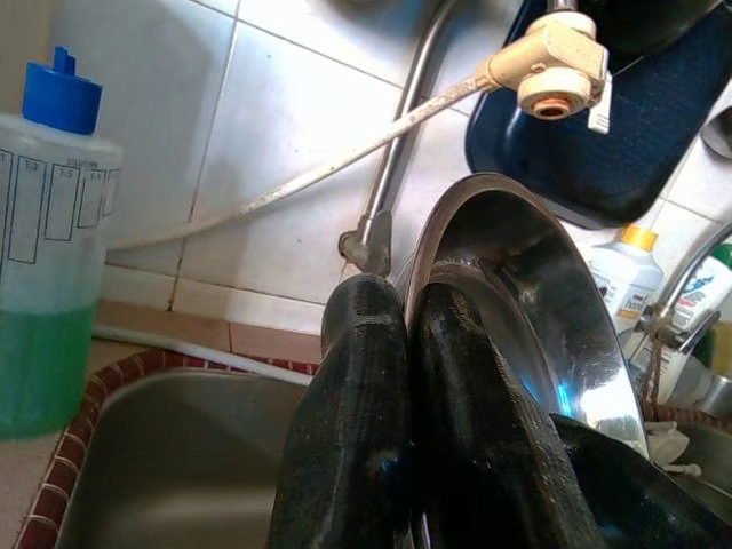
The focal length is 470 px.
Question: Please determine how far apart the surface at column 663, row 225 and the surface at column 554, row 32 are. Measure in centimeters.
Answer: 49.3

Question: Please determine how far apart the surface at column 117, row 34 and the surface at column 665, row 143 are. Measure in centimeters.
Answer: 55.2

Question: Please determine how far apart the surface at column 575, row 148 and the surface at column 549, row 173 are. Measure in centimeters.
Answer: 3.6

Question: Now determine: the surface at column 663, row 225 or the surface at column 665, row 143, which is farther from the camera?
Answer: surface at column 663, row 225

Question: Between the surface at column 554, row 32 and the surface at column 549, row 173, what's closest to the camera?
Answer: surface at column 554, row 32

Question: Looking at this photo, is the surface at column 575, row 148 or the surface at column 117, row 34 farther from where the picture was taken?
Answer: surface at column 575, row 148

